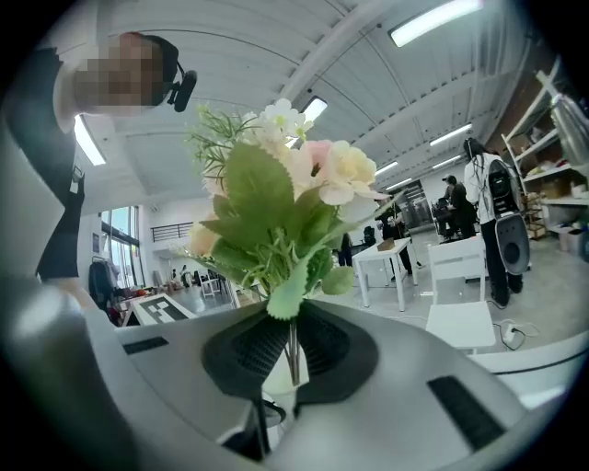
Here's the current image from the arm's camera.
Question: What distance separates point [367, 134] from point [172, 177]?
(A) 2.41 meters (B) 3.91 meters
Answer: (B)

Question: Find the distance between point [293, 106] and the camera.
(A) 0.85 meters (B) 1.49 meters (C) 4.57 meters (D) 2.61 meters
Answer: (B)

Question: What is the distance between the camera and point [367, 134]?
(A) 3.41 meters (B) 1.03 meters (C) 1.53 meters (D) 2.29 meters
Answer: (D)

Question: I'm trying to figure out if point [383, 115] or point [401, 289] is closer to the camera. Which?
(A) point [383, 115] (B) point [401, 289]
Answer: (B)

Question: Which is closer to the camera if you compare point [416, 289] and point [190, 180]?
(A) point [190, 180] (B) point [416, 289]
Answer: (B)

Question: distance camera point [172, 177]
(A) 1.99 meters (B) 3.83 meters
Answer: (A)

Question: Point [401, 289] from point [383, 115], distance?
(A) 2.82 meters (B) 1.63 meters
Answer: (A)

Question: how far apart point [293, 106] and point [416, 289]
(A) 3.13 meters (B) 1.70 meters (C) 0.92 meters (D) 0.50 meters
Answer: (A)

